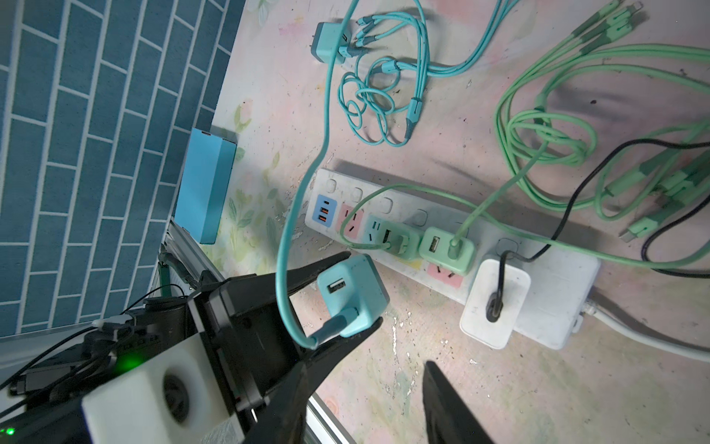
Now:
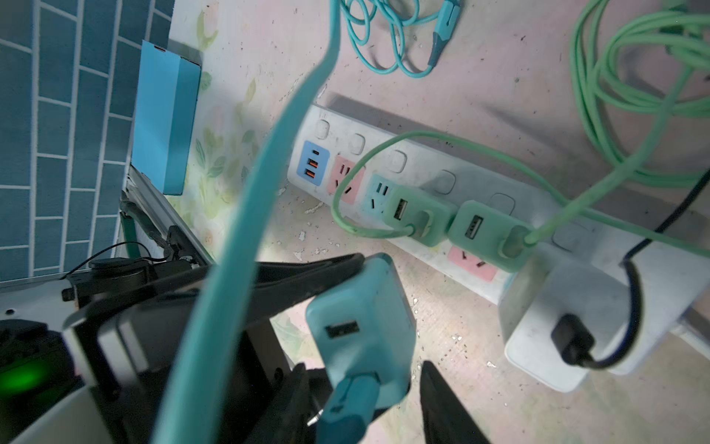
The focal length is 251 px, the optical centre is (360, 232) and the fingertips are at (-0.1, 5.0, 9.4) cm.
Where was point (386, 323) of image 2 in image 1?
[361, 282]
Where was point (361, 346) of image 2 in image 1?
[347, 293]
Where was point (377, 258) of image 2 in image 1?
[359, 254]
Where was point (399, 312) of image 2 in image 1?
[372, 282]
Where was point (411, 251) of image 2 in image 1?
[401, 271]
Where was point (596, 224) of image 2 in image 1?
[521, 239]
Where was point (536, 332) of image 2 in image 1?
[477, 308]
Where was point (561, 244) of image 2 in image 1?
[500, 253]
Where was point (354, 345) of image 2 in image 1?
[343, 293]
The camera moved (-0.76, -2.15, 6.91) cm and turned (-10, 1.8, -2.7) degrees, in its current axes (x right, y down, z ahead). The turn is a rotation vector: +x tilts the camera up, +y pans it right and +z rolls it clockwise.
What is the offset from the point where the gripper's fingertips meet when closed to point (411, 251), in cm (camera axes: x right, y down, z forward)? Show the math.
In image 1: (401, 271)
Lens distortion: small, but non-square pixels can throw off triangulation
Depth by eye ≈ 20.5 cm
Right of the camera = (x − centre x) × depth ÷ focal length = (411 − 360) × 20.5 ÷ 251 = 4.2 cm
Down from the camera = (y − centre y) × depth ÷ focal length = (251 − 232) × 20.5 ÷ 251 = 1.6 cm
From the fingertips = (right, down, depth) − fingertips = (4.2, 1.6, 20.5) − (-0.1, 5.0, 9.4) = (4.3, -3.4, 11.1) cm
Would the fingertips close on that exact spot? no
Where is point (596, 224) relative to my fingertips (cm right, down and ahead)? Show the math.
In image 1: (521, 239)
Lens distortion: small
Without the rotation = (521, 239) rotated by (10, -1.8, 2.7) degrees = (512, 203)
Parallax in x = 512 − 596 = -84 px
Pixels from centre = 512 − 360 = 152 px
Depth = (focal length × move right − pixels from centre × move ahead) ÷ parallax = (251 × (-0.76) − 152 × 6.91) ÷ (-84) = (-190.76 − 1050.32) ÷ (-84) = -1241.08 ÷ (-84) = 14.8 cm
Right of the camera = (x − centre x) × depth ÷ focal length = (596 − 360) × 14.8 ÷ 251 = 13.9 cm
Down from the camera = (y − centre y) × depth ÷ focal length = (224 − 232) × 14.8 ÷ 251 = -0.5 cm
From the fingertips = (right, down, depth) − fingertips = (13.9, -0.5, 14.8) − (-0.1, 5.0, 9.4) = (14.0, -5.5, 5.4) cm
Would the fingertips close on that exact spot? no
